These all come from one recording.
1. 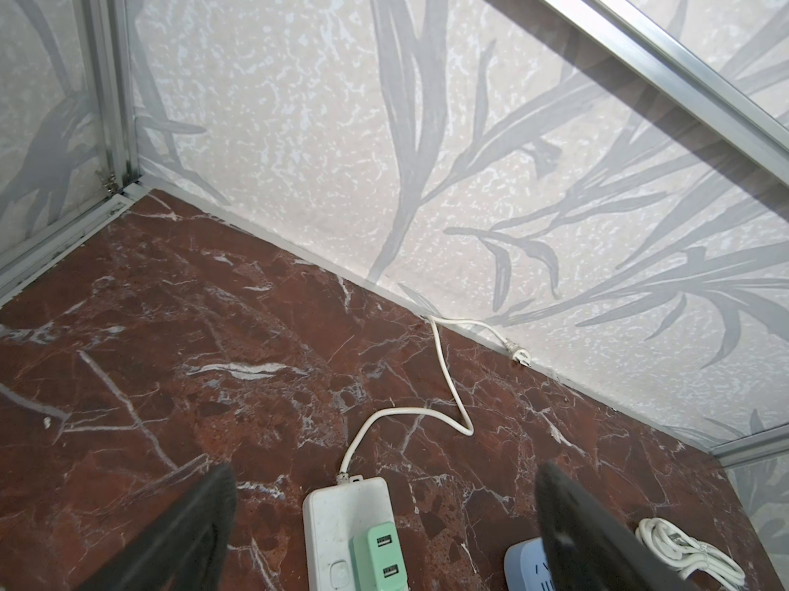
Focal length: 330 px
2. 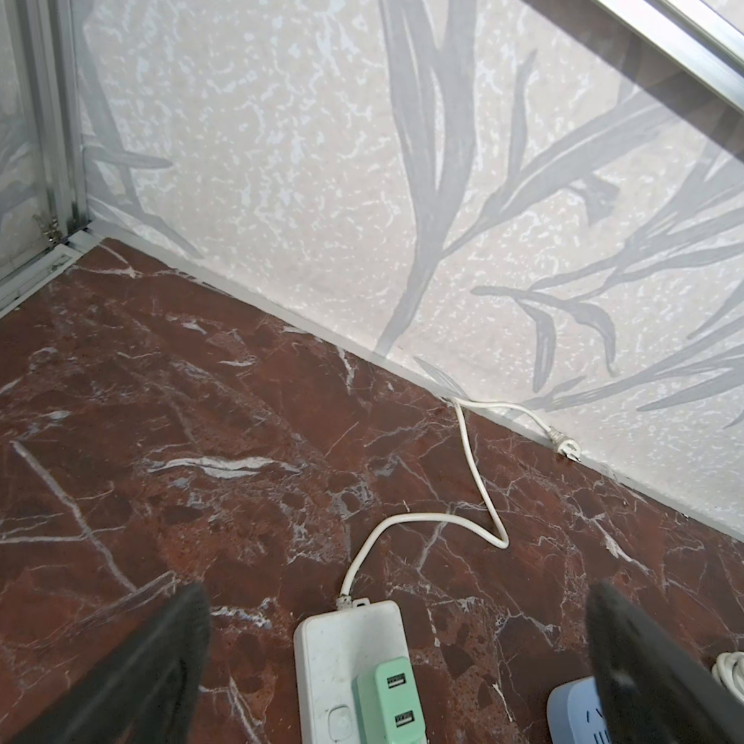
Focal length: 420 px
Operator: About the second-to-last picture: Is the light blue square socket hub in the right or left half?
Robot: right
